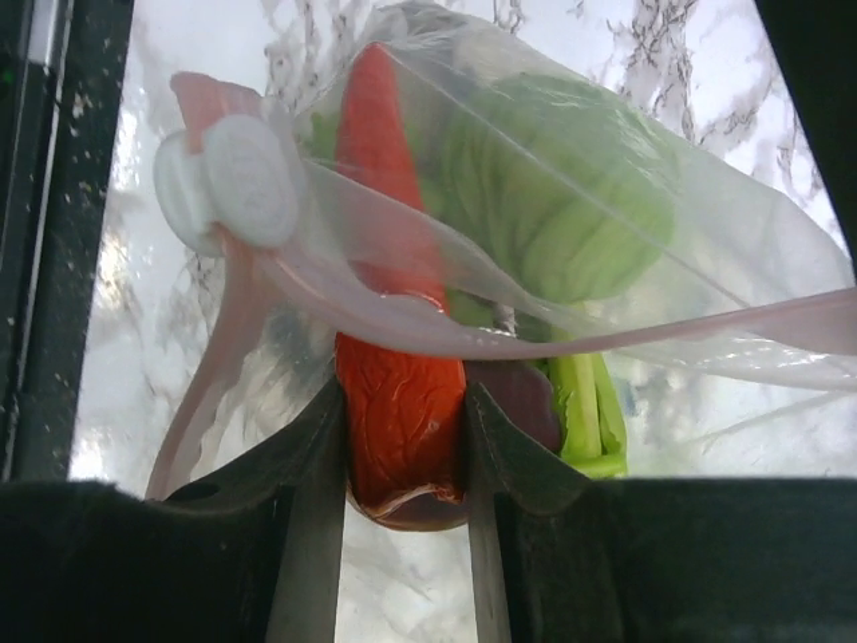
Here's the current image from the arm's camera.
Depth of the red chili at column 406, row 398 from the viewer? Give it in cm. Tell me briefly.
The red chili at column 406, row 398 lies at roughly 13 centimeters from the camera.
